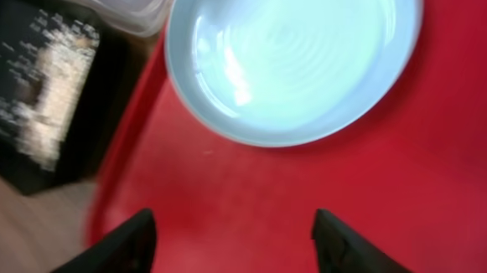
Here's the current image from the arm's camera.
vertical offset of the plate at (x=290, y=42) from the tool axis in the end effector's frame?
Up: 3.9 centimeters.
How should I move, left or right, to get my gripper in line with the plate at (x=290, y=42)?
right
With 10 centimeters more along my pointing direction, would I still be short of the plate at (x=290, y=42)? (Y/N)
Y.
